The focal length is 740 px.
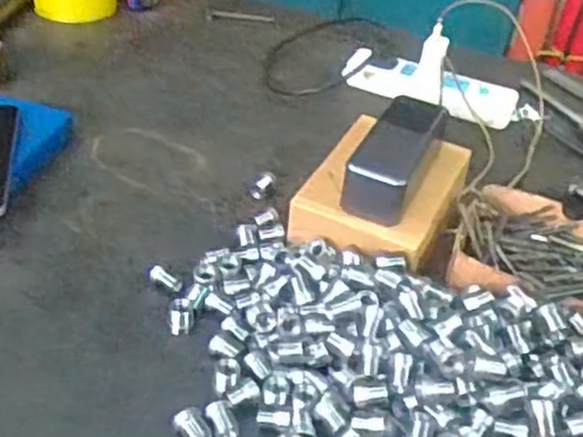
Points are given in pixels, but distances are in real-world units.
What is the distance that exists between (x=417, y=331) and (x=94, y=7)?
0.720 meters

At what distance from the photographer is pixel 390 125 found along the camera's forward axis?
25.42 inches

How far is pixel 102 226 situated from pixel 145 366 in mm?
177

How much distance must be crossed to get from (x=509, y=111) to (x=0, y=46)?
0.590m

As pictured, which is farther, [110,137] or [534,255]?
[110,137]

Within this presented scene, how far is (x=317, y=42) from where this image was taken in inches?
39.64

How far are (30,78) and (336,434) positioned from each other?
0.583 m

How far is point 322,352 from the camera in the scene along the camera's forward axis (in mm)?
545

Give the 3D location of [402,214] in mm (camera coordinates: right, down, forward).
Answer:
(95, -4, 633)

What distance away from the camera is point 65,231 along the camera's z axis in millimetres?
663

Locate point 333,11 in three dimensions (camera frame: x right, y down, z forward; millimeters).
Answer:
(126, -625, 2236)

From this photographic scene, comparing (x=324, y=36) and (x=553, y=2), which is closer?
(x=324, y=36)

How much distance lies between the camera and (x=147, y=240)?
668mm

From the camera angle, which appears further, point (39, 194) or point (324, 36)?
point (324, 36)

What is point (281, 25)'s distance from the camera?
1.034m

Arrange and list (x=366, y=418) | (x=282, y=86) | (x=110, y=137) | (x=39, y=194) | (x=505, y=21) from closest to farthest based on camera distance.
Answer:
(x=366, y=418) < (x=39, y=194) < (x=110, y=137) < (x=282, y=86) < (x=505, y=21)

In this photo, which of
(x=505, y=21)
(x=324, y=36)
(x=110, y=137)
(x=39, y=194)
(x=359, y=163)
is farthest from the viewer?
(x=505, y=21)

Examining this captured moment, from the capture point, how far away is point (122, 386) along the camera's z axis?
528 millimetres

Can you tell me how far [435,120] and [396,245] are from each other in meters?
0.136

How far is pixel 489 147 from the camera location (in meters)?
0.833

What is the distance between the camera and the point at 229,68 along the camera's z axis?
3.005 feet

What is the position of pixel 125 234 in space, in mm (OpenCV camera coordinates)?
(-151, 15, 670)

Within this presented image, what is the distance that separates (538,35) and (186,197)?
1859mm
